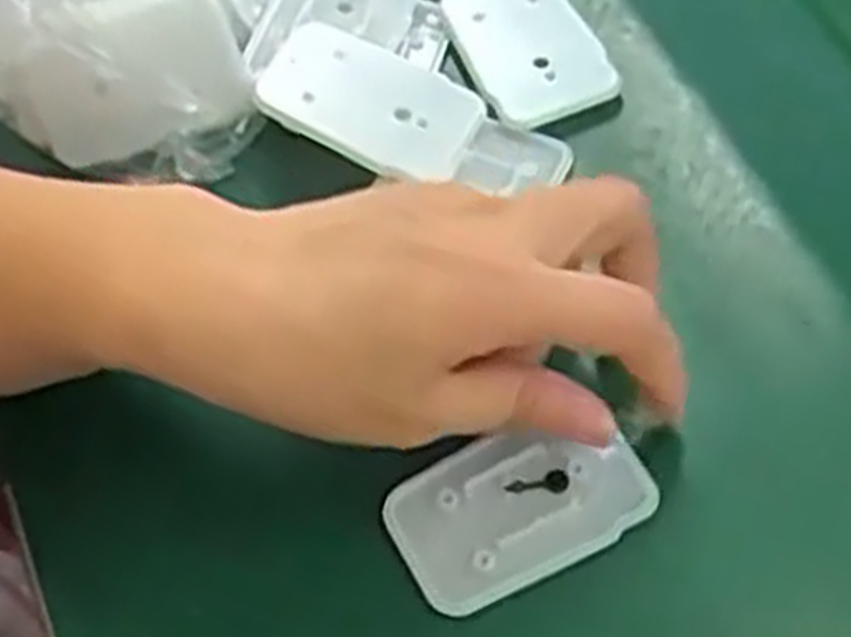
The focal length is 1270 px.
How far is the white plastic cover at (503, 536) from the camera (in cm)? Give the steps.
Opposite edges: (403, 563), (633, 448)
Actual size ≈ 7.1 cm
Size in the image = √((633 − 403)² + (563 − 448)²) = 257 px
Depth = focal length × actual size / size in the image = 1270 × 7.1 / 257 = 35.1 cm
